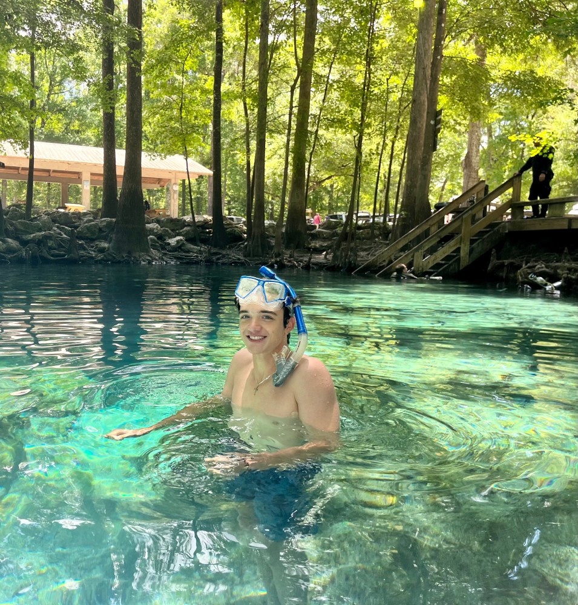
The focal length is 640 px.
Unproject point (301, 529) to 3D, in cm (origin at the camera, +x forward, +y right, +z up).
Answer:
(279, 5, -98)

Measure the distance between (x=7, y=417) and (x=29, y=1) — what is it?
12655mm

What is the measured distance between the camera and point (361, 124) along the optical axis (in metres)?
20.3

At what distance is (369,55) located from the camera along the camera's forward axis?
19984mm

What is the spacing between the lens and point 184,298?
11555mm

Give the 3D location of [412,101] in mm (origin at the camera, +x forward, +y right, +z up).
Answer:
(20078, 3856, 6267)

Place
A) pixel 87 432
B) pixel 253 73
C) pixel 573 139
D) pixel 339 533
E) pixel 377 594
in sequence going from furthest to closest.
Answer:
pixel 253 73 > pixel 573 139 > pixel 87 432 > pixel 339 533 > pixel 377 594

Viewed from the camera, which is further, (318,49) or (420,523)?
(318,49)

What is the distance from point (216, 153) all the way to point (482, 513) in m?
20.5

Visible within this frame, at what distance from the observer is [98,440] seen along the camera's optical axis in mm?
3986

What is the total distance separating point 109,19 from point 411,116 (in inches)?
383

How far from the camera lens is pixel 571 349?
7.50m

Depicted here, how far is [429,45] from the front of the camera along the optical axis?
19.5 meters

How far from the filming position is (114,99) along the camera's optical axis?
1767cm

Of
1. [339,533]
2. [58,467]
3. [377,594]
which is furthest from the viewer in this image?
[58,467]

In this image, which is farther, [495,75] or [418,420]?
[495,75]

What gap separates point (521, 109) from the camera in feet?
82.0

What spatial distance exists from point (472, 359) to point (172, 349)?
10.5ft

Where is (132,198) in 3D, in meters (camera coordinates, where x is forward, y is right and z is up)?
(19.80, -4.81, 3.20)

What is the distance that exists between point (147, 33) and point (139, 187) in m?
15.0

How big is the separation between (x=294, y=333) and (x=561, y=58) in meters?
24.3

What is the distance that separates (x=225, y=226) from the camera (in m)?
25.1

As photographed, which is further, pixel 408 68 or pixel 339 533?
pixel 408 68
